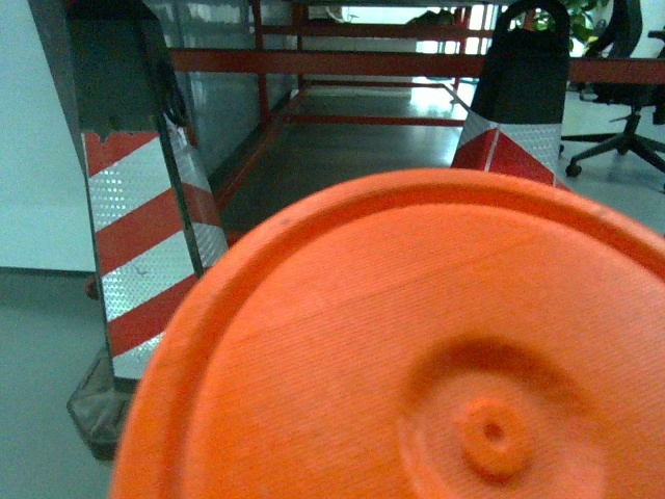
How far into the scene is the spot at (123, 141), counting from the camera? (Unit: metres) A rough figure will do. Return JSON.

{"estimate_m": 0.54}

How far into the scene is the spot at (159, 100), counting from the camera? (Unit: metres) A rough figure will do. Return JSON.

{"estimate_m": 0.53}

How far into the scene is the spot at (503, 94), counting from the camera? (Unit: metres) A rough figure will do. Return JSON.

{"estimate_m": 0.57}

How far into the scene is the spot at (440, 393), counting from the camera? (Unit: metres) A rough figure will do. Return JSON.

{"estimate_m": 0.07}

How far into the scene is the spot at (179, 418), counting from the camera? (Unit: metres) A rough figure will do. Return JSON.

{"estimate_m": 0.07}

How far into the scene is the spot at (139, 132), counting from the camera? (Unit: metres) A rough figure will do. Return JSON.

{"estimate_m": 0.54}

